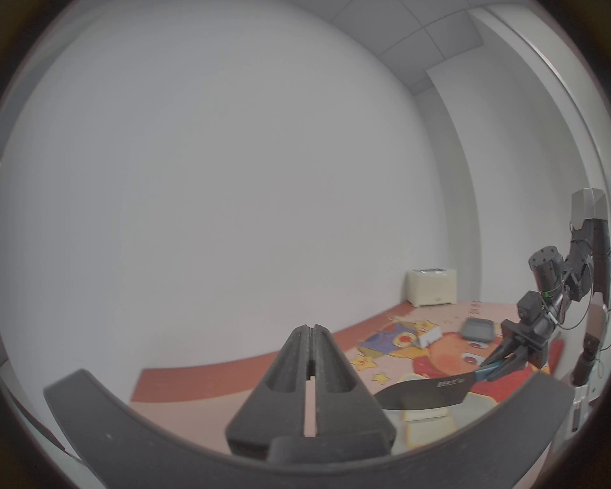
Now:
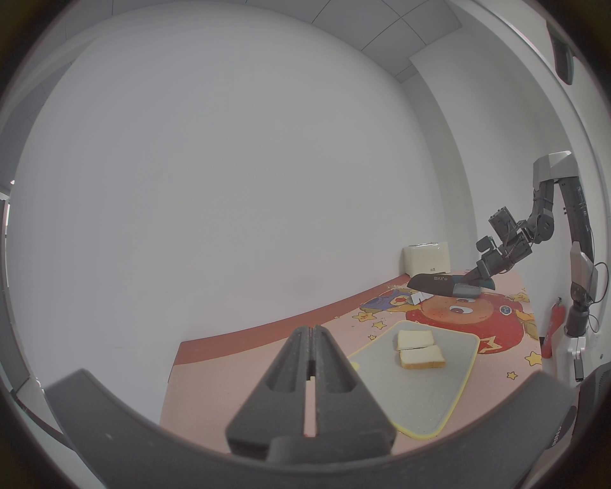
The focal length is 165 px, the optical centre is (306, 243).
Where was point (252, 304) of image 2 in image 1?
[228, 336]
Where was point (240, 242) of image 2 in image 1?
[218, 260]
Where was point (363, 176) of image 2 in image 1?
[373, 190]
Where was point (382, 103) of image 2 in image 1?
[396, 113]
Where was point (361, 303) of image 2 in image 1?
[358, 339]
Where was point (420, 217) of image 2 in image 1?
[426, 238]
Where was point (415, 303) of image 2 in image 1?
[423, 346]
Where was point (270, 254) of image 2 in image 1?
[255, 277]
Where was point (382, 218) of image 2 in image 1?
[389, 239]
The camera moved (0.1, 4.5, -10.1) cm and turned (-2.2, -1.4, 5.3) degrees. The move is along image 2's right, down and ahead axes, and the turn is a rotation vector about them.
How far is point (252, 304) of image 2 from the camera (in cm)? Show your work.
Match in image 1: (228, 336)
Lens distortion: too large to triangulate
Estimated depth ≈ 44.9 cm
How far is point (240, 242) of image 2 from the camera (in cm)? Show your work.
Match in image 1: (218, 260)
Lens distortion: too large to triangulate
Estimated depth ≈ 45.0 cm
